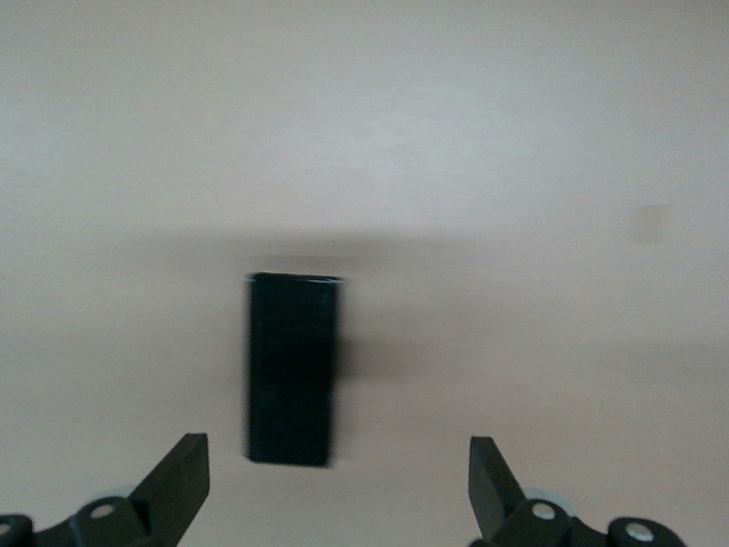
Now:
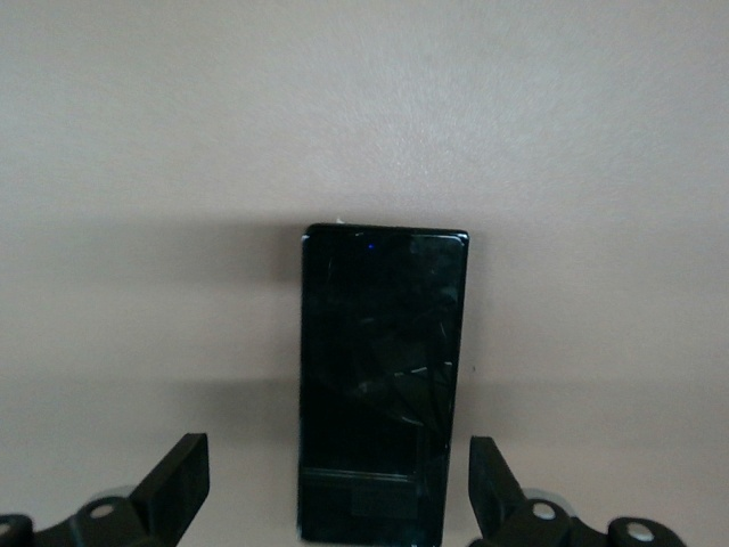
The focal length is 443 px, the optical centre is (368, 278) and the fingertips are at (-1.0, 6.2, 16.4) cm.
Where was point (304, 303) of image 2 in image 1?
[252, 325]
